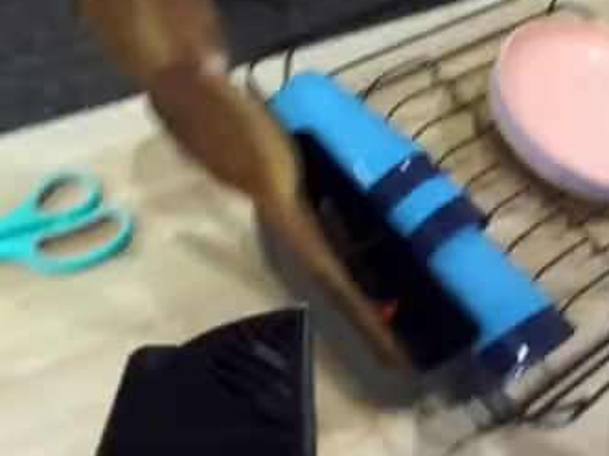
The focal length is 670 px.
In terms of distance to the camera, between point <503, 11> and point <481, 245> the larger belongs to point <503, 11>.
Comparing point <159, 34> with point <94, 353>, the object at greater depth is point <94, 353>.
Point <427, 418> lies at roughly 442 millimetres from the camera.
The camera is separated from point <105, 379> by 421 millimetres.
